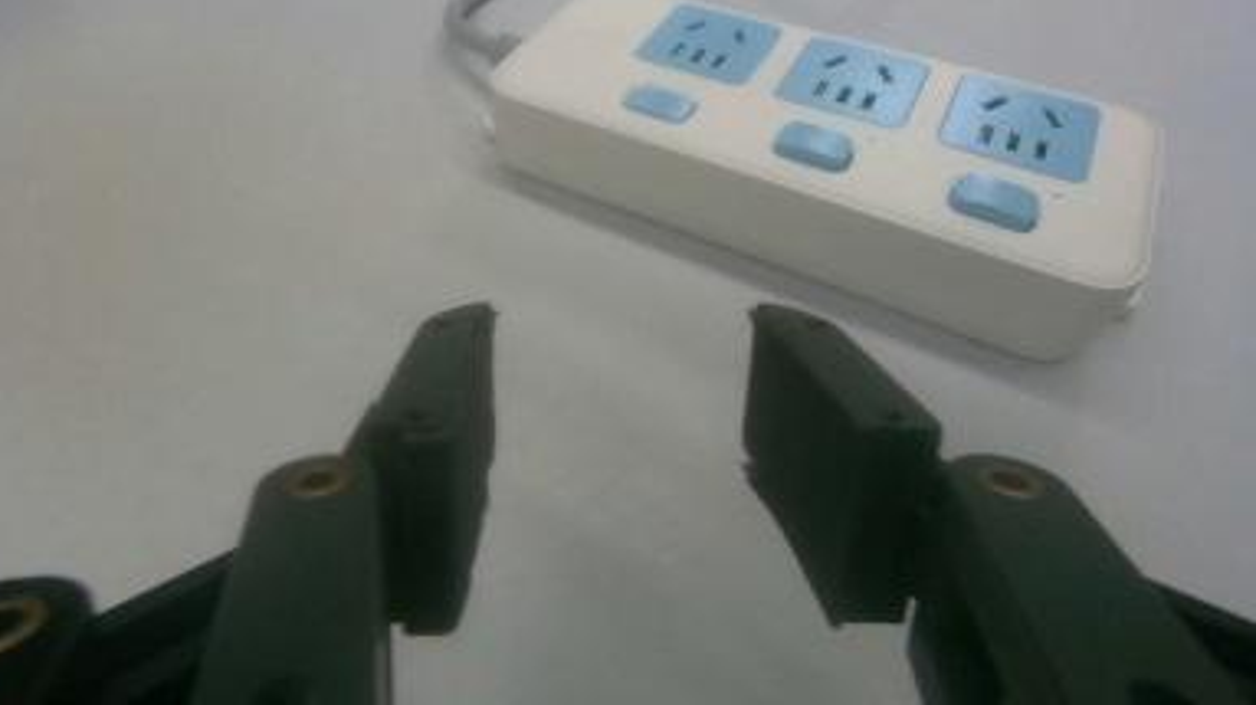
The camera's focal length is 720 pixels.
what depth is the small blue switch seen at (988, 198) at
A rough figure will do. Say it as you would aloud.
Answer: Sixteen centimetres.
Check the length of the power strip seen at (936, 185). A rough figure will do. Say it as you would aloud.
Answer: Sixteen centimetres.
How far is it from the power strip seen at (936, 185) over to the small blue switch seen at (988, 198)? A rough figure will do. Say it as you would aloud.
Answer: One centimetre.
